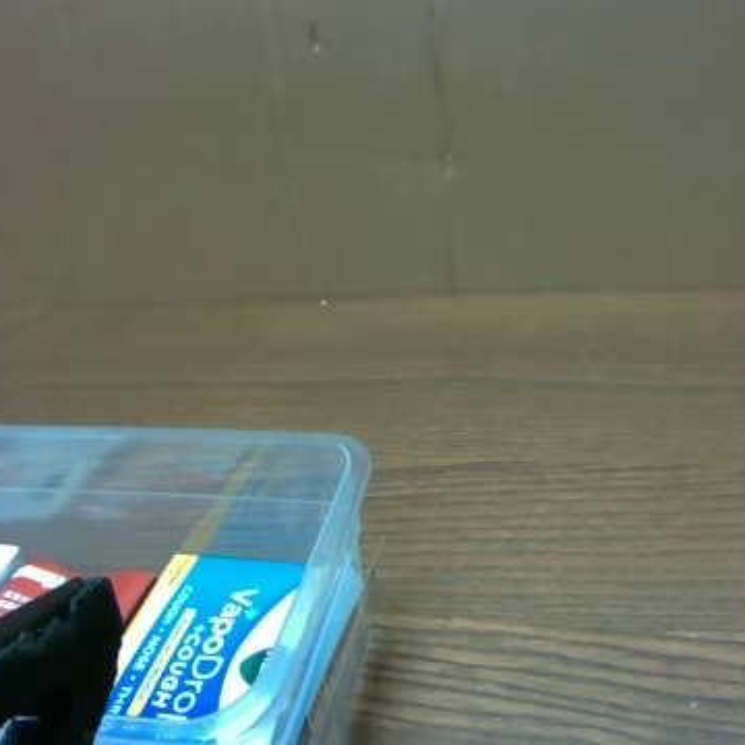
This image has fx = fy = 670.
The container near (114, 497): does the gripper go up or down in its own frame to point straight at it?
down

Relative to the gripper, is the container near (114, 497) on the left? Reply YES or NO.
YES

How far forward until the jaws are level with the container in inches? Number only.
7.3

